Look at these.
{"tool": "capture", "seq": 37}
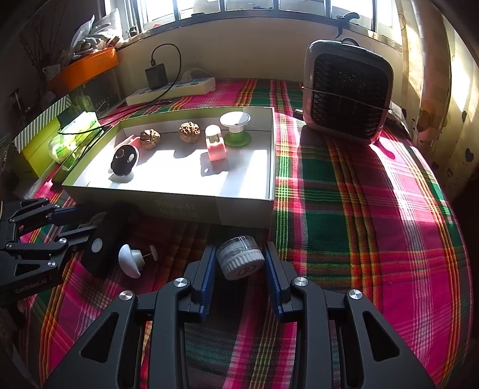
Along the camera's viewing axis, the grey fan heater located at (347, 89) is 15.9 cm out.
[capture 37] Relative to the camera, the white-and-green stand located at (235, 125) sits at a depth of 18.4 cm.
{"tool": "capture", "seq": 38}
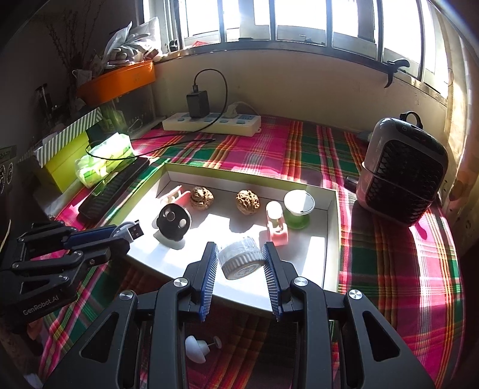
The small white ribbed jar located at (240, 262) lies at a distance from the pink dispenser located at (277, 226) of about 9.6 cm.
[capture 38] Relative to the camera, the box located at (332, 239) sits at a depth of 17.0 cm.
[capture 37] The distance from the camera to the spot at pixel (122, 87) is 46.8 cm.
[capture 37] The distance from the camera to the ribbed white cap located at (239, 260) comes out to 9.9 cm.
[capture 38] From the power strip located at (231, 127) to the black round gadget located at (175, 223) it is 26.4 cm.
